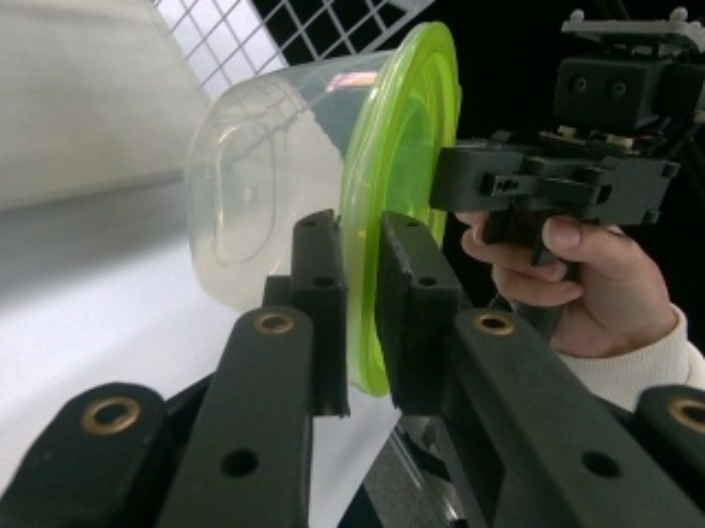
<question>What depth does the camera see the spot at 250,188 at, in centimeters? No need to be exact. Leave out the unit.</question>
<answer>16</answer>
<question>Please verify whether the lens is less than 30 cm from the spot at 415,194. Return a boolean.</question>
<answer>true</answer>
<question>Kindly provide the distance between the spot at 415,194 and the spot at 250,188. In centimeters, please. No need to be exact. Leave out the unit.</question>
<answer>6</answer>
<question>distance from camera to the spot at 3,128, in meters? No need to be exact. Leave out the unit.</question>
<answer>0.24</answer>
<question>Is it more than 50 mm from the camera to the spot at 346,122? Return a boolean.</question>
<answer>true</answer>
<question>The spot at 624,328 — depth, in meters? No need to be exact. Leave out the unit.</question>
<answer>0.25</answer>
